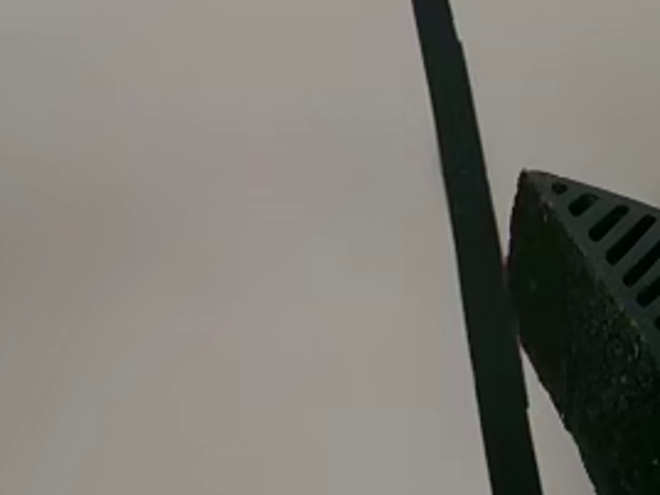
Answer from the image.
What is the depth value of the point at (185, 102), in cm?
45 cm
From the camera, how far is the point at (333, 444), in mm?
373 mm
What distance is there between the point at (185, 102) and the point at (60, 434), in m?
0.16 m
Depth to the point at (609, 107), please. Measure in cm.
45 cm
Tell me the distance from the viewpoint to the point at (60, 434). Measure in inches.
15 in
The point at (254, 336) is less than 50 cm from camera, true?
yes
